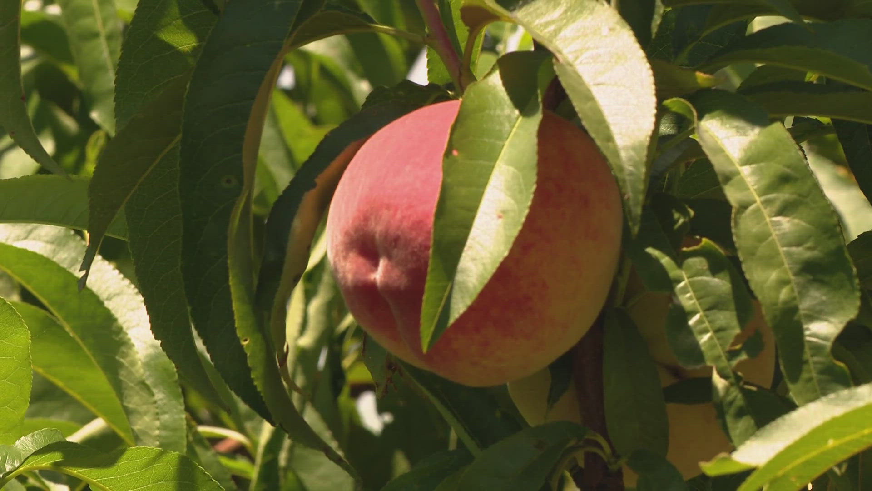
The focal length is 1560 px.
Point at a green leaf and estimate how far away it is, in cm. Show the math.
Position in the image: (782, 237)
Edge pixels: (730, 93), (837, 390)
Span in the image = √((837 − 730)² + (390 − 93)²) = 316 px
Real span ≈ 7.8 cm
Depth = focal length × real span / span in the image = 1560 × 7.8 / 316 = 38.5 cm
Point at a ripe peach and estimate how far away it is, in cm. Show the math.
Position in the image: (517, 287)
Edge pixels: (329, 226), (614, 271)
Span in the image = √((614 − 329)² + (271 − 226)²) = 289 px
Real span ≈ 7.6 cm
Depth = focal length × real span / span in the image = 1560 × 7.6 / 289 = 41.0 cm
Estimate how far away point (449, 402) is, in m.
0.495
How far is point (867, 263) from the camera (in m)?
0.477
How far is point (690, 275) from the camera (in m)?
0.409
